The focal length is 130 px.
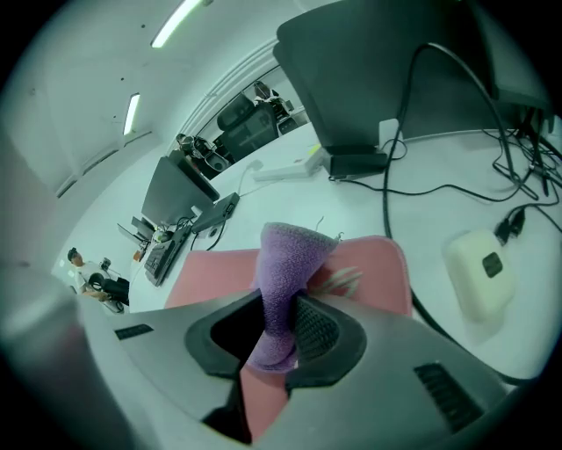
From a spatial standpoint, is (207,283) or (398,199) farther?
(207,283)

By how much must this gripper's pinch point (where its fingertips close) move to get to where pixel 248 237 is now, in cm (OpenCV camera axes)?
(-5.0, -2.6, 13.4)

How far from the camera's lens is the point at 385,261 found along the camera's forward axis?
98mm

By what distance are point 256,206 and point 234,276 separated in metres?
0.16

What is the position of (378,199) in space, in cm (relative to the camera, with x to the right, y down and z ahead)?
(12.6, -3.1, 14.7)

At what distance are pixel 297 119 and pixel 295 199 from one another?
2.73 meters

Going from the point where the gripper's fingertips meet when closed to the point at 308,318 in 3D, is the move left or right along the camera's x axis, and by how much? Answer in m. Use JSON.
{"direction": "right", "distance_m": 0.025}

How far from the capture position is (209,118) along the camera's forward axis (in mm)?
2723

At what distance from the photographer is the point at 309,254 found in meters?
0.09

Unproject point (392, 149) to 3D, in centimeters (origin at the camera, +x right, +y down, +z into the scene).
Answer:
(17.8, -11.5, 15.5)

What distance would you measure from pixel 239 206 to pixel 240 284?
22.8cm

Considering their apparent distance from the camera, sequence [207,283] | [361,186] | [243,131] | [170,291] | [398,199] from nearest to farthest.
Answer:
[398,199]
[361,186]
[207,283]
[170,291]
[243,131]

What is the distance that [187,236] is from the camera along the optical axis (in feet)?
1.50

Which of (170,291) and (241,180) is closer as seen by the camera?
(170,291)

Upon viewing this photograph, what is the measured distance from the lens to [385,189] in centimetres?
14.4

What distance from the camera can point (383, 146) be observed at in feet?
0.57

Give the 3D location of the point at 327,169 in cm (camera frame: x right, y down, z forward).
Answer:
(7.1, -8.1, 18.4)

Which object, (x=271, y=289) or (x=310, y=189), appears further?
(x=310, y=189)

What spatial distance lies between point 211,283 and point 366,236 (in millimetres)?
245

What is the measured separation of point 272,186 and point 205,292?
0.27m

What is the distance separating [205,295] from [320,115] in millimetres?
360

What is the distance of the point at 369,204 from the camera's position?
0.15 meters

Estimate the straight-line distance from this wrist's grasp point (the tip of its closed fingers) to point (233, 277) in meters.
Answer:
0.11

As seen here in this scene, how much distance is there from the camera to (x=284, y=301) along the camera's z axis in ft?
0.28

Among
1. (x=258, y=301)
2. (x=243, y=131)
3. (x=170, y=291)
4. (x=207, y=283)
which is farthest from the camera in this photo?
(x=243, y=131)

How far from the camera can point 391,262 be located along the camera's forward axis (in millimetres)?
95

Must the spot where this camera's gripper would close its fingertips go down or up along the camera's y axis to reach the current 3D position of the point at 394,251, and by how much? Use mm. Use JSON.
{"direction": "up", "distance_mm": 27}
